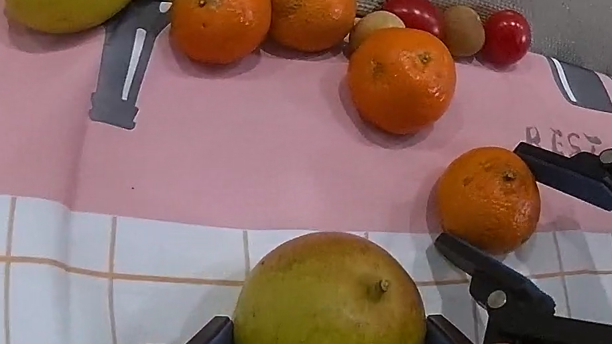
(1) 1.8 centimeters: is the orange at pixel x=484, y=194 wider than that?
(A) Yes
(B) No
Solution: A
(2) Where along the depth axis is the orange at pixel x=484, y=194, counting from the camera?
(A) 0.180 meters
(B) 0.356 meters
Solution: A
